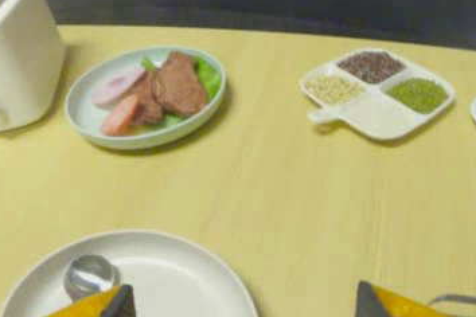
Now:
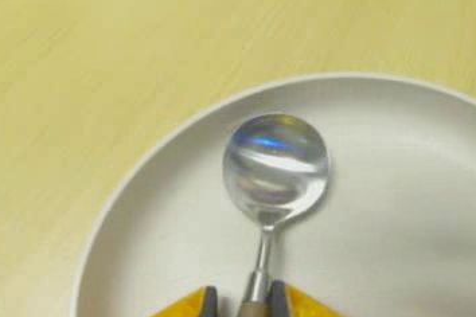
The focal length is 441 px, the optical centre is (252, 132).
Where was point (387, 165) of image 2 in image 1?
[146, 278]
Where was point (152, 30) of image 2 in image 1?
[34, 209]
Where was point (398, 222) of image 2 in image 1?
[150, 306]
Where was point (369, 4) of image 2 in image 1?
[157, 173]
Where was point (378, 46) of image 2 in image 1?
[157, 204]
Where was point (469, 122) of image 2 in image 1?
[183, 251]
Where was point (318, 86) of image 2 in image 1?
[101, 243]
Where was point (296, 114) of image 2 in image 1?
[96, 258]
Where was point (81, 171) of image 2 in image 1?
[6, 294]
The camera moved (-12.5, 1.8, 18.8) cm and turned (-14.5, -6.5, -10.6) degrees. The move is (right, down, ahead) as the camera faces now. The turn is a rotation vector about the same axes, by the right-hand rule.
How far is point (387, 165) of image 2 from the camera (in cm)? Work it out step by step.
In image 1: (146, 278)
Lens distortion: too large to triangulate
Estimated depth ≈ 18.9 cm
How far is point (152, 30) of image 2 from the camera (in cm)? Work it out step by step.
In image 1: (34, 209)
Lens distortion: too large to triangulate
Estimated depth ≈ 27.2 cm
